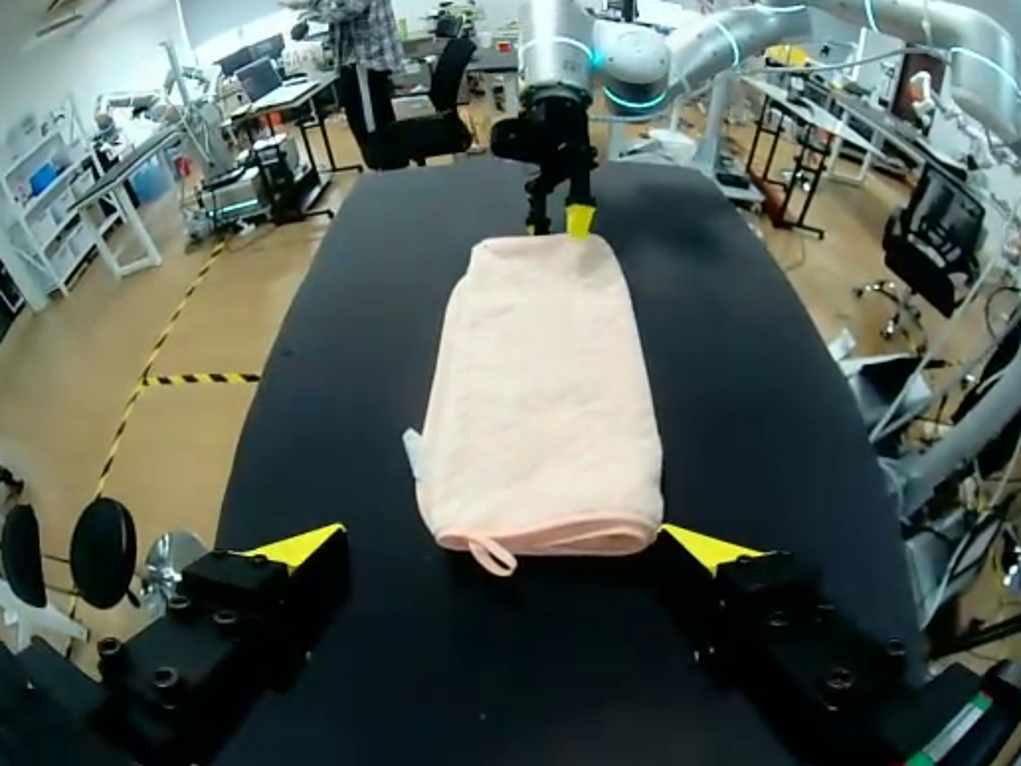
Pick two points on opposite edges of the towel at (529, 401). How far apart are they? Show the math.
True size: about 19.1 cm
Opposite edges: (426, 420), (648, 381)
Apparent size = sqrt((648 - 426)^2 + (420 - 381)^2) = 225 px
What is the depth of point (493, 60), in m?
1.39
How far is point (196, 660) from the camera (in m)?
0.05
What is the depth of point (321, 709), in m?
0.22
